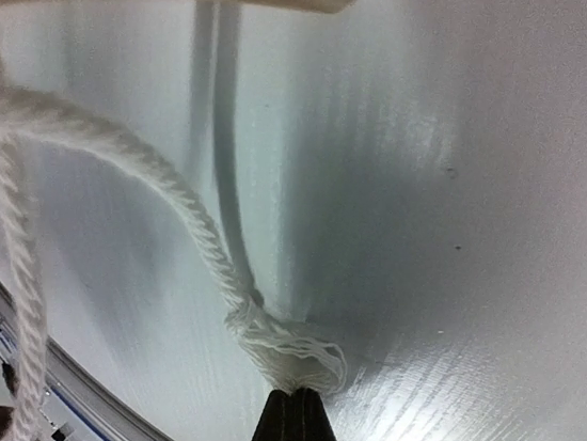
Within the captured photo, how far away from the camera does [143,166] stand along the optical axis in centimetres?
8.3

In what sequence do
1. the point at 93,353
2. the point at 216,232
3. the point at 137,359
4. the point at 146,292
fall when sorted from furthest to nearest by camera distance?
the point at 93,353 → the point at 137,359 → the point at 146,292 → the point at 216,232

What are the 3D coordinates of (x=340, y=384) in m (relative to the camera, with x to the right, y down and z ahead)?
(0.012, 0.043, 0.088)

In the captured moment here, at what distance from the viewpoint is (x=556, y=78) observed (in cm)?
4.0

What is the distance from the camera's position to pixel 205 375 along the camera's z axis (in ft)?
0.401

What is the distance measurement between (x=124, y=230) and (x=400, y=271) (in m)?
0.084

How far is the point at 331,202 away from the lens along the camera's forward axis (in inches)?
2.67

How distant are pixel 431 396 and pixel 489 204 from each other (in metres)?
0.050

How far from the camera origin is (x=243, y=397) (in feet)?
0.382

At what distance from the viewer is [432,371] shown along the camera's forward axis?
0.073 m

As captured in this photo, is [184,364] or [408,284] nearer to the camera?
[408,284]

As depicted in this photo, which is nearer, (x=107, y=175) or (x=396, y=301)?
(x=396, y=301)

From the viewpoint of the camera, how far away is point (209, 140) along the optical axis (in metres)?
0.076

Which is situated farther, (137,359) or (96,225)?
(137,359)

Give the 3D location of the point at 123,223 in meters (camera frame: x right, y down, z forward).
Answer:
(-0.053, 0.001, 0.106)

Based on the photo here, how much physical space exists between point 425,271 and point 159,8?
0.077 meters

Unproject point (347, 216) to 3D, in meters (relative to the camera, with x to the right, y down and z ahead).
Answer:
(0.010, -0.001, 0.067)

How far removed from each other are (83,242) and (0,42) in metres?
0.097

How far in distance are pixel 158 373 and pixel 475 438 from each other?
5.04 inches

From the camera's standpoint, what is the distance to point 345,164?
0.207ft

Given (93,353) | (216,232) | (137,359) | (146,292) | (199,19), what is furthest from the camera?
(93,353)

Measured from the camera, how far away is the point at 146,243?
0.341 feet

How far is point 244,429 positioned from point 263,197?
0.104 m
